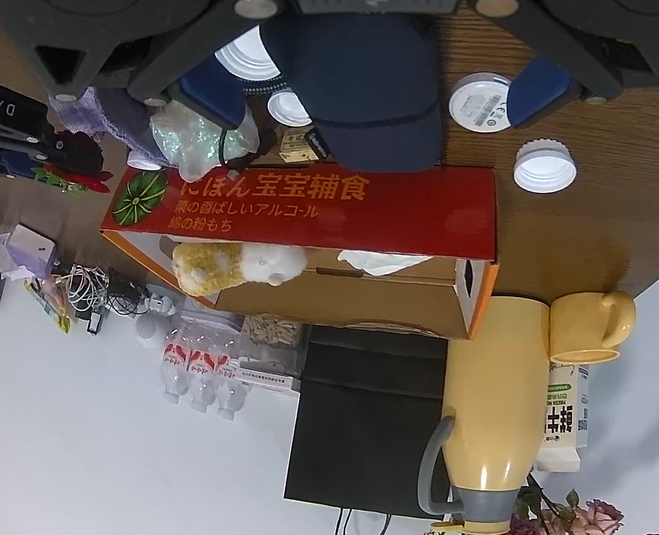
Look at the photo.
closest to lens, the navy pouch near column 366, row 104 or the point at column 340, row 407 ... The navy pouch near column 366, row 104.
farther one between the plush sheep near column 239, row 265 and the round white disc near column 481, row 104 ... The plush sheep.
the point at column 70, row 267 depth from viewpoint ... 33.1 inches.
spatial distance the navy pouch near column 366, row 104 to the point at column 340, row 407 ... 21.0 inches.
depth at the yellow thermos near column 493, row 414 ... 17.3 inches.
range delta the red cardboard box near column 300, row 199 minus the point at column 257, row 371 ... -13.5 inches.
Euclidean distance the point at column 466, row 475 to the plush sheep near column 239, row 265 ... 14.3 inches.
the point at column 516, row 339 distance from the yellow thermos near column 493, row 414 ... 3.8 inches.
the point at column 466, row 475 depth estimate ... 17.2 inches.
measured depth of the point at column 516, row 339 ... 18.2 inches.
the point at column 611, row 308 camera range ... 16.3 inches.
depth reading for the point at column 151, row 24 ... 2.3 inches.
